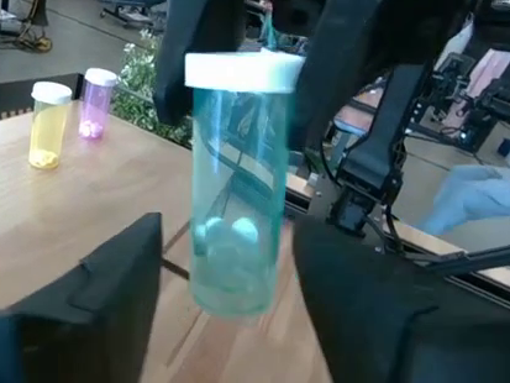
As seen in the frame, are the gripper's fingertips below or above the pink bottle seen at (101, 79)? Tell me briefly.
The gripper's fingertips appear below the pink bottle seen at (101, 79) in the frame.
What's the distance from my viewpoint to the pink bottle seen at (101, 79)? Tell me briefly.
Looks like 35.1 cm.
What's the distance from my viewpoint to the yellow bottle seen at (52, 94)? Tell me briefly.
Looks like 28.5 cm.
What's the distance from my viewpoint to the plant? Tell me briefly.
Looks like 53.3 cm.
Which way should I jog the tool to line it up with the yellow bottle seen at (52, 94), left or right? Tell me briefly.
Left for the yellow bottle seen at (52, 94).
